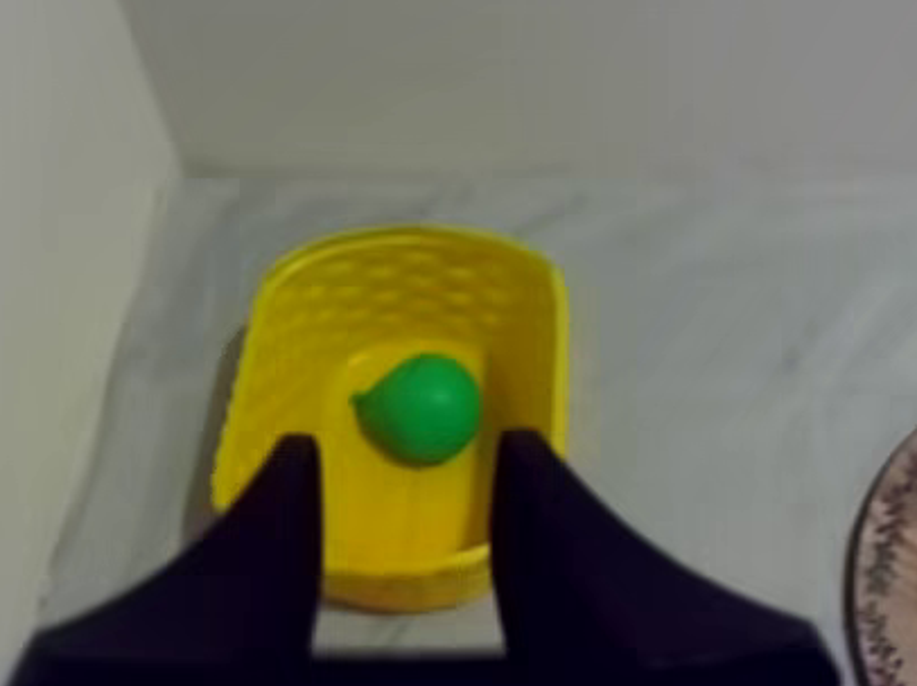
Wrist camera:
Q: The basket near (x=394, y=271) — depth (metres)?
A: Approximately 0.597 m.
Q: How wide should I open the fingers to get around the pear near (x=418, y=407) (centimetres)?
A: Around 7.8 cm across.
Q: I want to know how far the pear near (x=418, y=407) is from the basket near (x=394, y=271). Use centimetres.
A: Best guess: 9.7 cm.
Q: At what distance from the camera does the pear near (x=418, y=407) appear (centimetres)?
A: Roughly 55.8 cm from the viewpoint.
